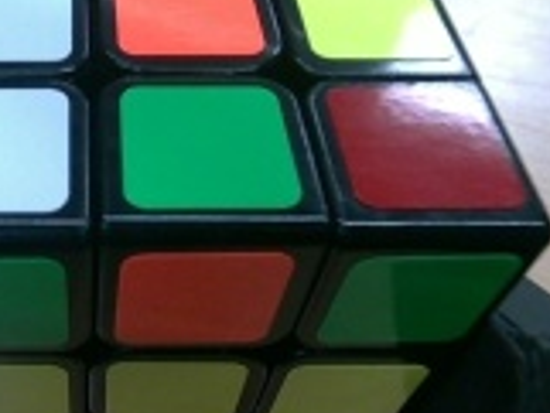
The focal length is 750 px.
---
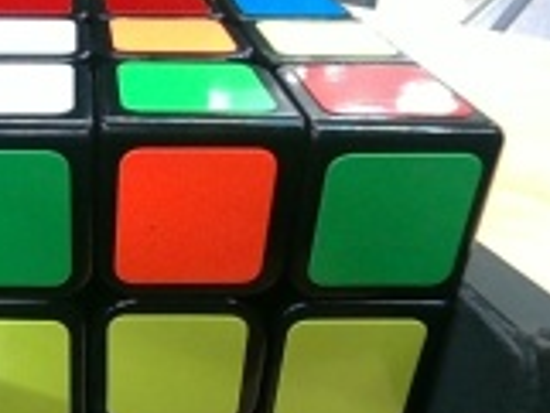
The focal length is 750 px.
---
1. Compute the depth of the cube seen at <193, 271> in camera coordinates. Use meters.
0.078
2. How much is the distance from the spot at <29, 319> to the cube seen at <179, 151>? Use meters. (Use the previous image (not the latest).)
0.021
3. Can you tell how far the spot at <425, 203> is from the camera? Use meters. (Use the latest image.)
0.081
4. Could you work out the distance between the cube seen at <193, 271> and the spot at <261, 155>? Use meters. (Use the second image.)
0.014
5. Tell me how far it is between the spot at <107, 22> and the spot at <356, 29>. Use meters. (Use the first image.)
0.025
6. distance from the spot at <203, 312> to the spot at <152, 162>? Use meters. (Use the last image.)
0.019
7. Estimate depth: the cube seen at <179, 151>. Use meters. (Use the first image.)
0.066
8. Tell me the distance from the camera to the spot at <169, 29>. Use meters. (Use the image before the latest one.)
0.074
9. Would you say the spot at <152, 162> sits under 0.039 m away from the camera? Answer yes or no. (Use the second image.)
no
